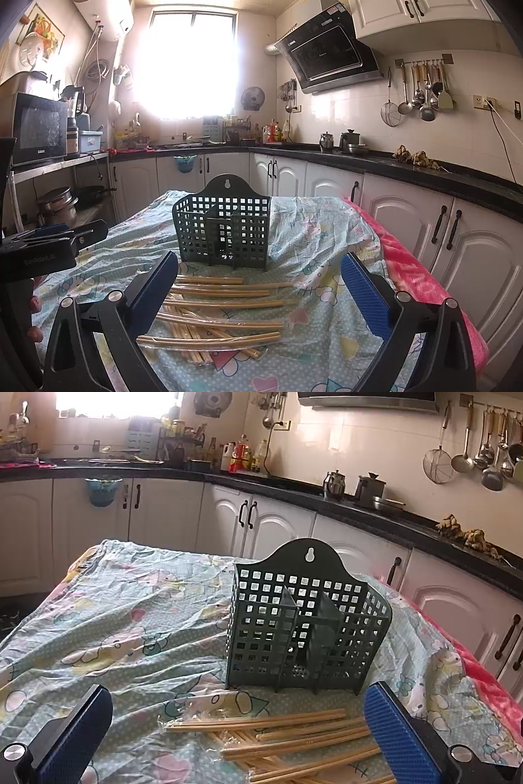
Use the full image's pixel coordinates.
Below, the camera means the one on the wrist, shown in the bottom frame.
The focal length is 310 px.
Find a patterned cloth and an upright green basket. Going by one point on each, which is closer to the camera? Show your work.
Patterned cloth: at (114, 638), depth ≈ 38.4 cm
Upright green basket: at (304, 628), depth ≈ 33.0 cm
Compare the depths: 33.0 < 38.4
Closer to the camera: upright green basket
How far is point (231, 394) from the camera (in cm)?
191.2
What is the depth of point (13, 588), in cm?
127.5
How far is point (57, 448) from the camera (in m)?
1.53
